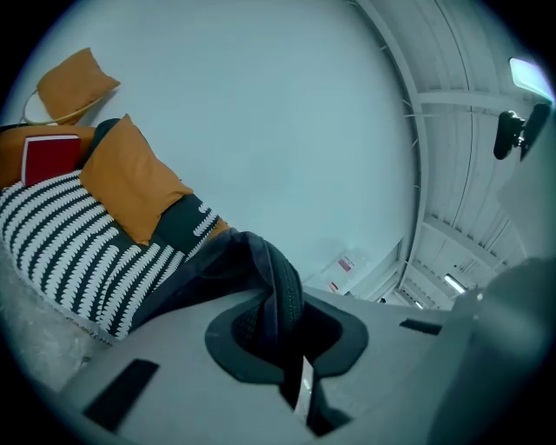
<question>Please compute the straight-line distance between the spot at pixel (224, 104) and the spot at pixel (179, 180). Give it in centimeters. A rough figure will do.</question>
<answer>A straight line from the spot at pixel (224, 104) to the spot at pixel (179, 180) would be 46 centimeters long.</answer>
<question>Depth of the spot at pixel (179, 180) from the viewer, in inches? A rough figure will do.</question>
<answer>The spot at pixel (179, 180) has a depth from the camera of 20 inches.</answer>
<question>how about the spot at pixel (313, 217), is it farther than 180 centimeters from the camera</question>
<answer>no</answer>
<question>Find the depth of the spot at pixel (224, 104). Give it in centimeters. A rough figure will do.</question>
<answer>The distance between the lens and the spot at pixel (224, 104) is 53 centimeters.</answer>
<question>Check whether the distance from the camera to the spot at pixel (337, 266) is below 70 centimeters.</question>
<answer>no</answer>
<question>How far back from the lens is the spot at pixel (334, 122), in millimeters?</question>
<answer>Along the camera's viewing axis, the spot at pixel (334, 122) is 749 millimeters out.</answer>
